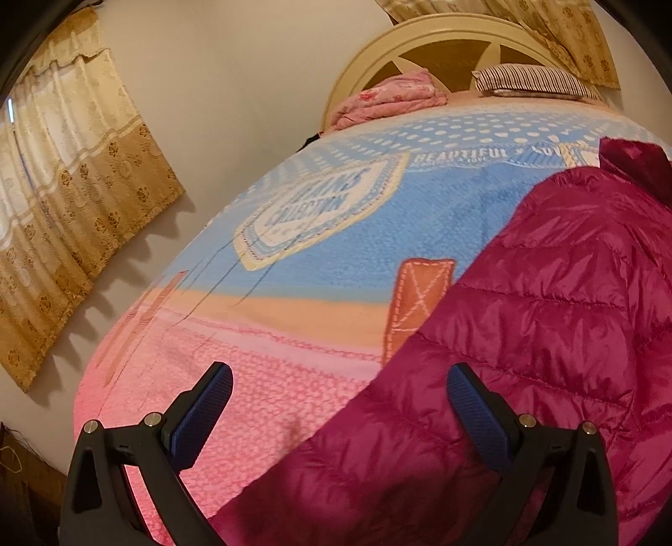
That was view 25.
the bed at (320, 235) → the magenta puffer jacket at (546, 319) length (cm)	26.8
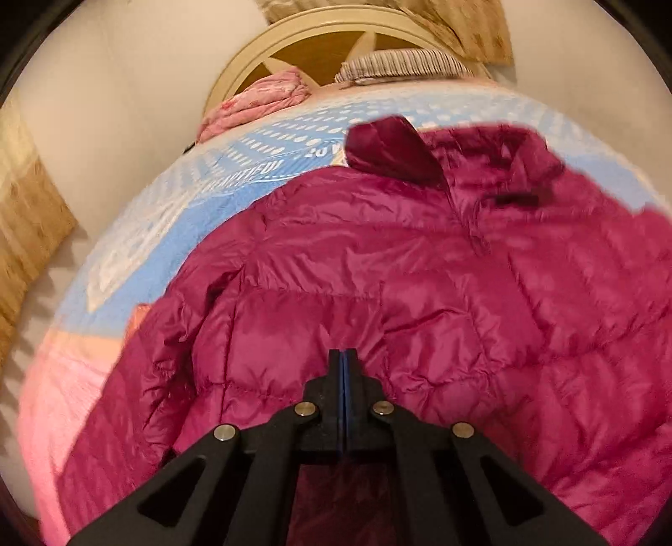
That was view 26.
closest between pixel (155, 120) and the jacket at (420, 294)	jacket at (420, 294)
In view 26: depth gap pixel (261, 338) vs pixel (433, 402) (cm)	2.6
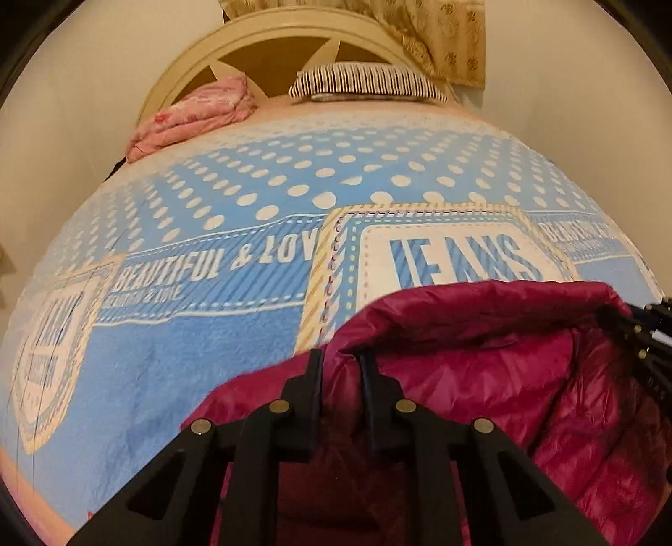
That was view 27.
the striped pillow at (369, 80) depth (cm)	76.8
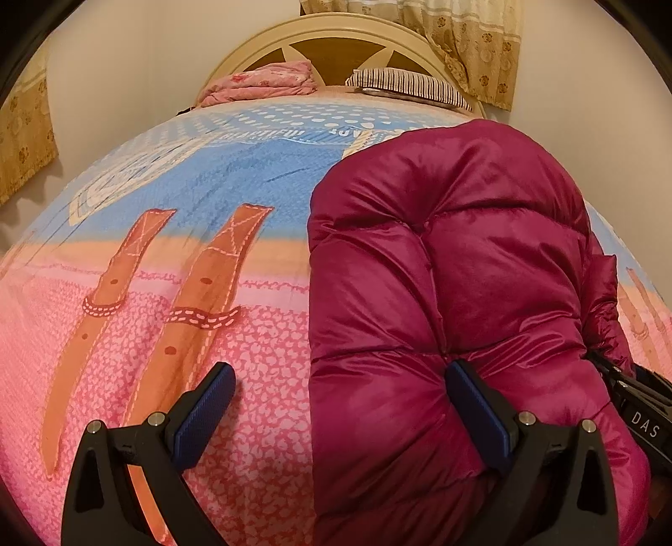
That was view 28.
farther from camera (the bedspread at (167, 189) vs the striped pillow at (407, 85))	striped pillow
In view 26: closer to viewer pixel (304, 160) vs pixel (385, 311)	pixel (385, 311)
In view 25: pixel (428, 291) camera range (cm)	18.6
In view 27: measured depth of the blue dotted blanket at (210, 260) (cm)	25.5
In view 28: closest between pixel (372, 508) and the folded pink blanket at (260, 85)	pixel (372, 508)
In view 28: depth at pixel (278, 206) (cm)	22.7
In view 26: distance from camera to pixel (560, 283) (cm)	11.7
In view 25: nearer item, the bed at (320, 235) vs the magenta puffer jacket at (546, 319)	magenta puffer jacket
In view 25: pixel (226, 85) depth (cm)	135.0
